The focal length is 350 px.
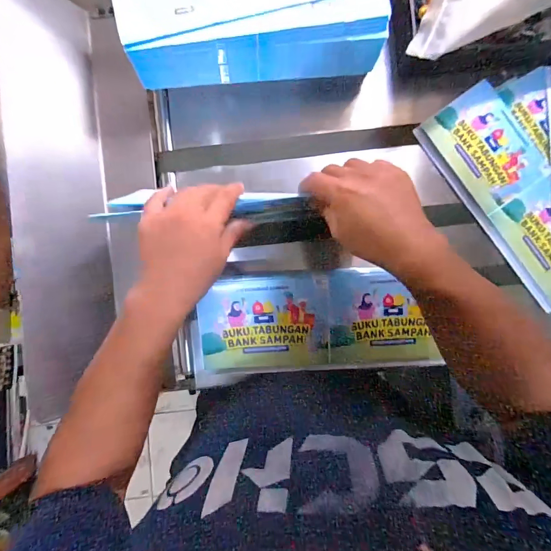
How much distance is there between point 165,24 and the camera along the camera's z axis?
15.59 inches

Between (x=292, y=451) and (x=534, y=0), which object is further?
(x=534, y=0)

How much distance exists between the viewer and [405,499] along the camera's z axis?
0.221 metres

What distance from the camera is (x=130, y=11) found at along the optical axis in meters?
0.393

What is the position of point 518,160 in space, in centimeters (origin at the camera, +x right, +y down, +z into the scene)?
(32.5, -15.3, 47.8)

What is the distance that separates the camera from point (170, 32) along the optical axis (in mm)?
398

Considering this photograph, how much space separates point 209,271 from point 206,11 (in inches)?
12.08

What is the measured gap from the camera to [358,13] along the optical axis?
1.312 feet

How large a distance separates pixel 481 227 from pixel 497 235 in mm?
23

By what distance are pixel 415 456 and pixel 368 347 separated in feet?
0.585

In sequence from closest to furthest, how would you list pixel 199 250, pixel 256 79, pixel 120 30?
pixel 199 250 → pixel 120 30 → pixel 256 79

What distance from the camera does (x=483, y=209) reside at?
48.4cm

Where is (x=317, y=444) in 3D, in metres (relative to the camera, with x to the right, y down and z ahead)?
(0.033, 0.136, 0.284)

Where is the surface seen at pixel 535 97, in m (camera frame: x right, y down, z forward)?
(0.353, -0.242, 0.487)

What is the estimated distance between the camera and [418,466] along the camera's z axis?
0.244m

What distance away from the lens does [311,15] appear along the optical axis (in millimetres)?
403

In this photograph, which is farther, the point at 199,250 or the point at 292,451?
the point at 199,250

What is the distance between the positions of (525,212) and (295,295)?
335 millimetres

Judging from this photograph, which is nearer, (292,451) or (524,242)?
(292,451)

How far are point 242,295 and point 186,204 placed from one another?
0.404ft

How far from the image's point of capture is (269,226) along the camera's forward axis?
14.56 inches

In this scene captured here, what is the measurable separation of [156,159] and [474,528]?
0.499 meters

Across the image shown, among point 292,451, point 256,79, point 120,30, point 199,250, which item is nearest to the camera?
point 292,451
